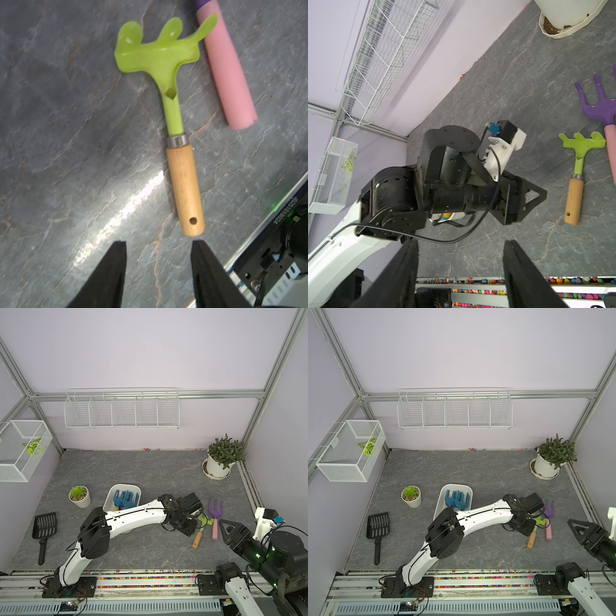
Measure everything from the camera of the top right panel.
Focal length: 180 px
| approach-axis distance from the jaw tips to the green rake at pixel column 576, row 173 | 22.8 cm. |
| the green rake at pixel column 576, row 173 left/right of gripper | Right. |
